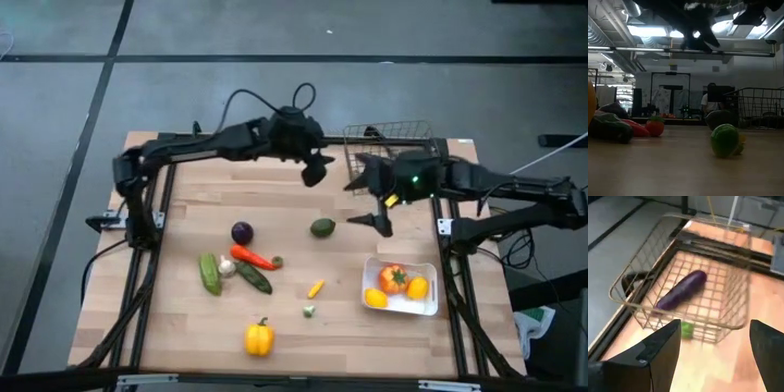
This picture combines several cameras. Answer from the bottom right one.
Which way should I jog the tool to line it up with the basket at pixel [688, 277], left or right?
Left
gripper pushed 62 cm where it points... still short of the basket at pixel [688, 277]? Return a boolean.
False
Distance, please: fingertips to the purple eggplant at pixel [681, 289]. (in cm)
29.9 cm
